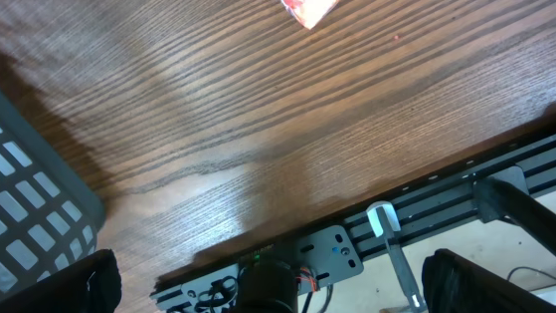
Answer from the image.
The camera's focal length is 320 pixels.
The distance from the camera to pixel (320, 295) exceeds that to pixel (478, 90) by 91 mm.
The distance between the camera and pixel (100, 66) comes out to 308 mm.
The estimated depth of pixel (273, 30) from the camera is 288 mm.
The camera depth at pixel (249, 274) is 351 mm.
The z-distance from the camera to pixel (139, 80) is 311 mm.
Between pixel (100, 66) and pixel (139, 80), the distance is 39 mm.
